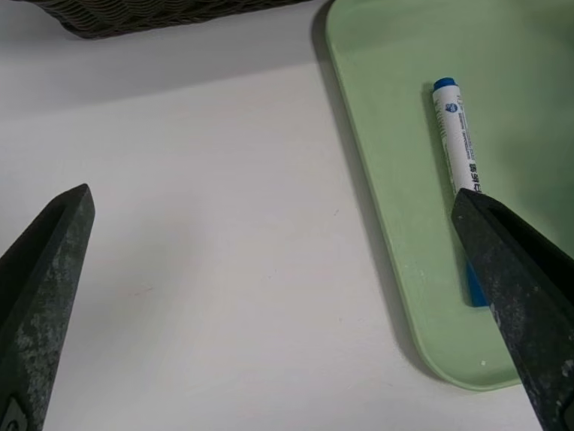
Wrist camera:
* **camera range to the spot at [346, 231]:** 30.5cm
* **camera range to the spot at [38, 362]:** 8.2cm
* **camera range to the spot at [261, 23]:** 34.0cm
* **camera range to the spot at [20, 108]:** 30.7cm
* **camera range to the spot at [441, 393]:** 28.5cm
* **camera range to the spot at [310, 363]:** 28.2cm
